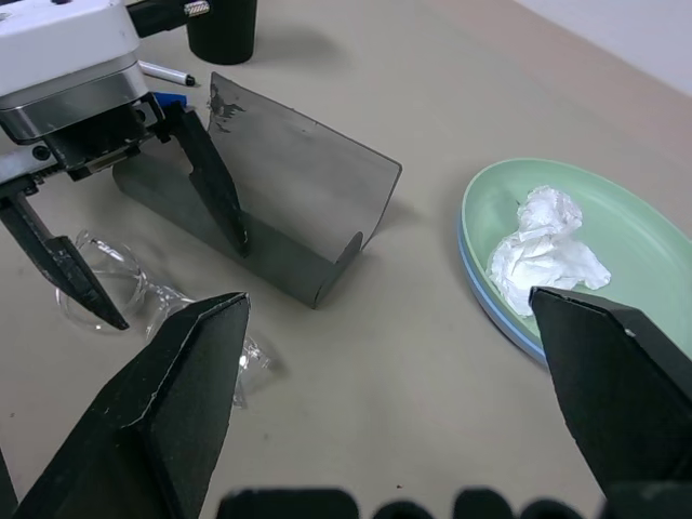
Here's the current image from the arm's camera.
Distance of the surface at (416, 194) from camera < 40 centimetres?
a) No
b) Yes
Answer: b) Yes
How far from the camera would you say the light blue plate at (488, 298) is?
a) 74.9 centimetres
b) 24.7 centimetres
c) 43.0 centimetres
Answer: b) 24.7 centimetres
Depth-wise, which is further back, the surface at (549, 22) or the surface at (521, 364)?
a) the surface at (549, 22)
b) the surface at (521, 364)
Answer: a) the surface at (549, 22)
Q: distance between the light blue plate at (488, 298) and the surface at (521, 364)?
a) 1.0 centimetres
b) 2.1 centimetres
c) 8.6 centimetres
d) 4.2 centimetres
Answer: d) 4.2 centimetres
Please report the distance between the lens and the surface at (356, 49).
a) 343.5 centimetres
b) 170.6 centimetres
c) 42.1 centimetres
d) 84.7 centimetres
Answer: c) 42.1 centimetres
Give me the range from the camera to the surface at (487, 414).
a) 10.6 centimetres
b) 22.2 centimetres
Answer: b) 22.2 centimetres
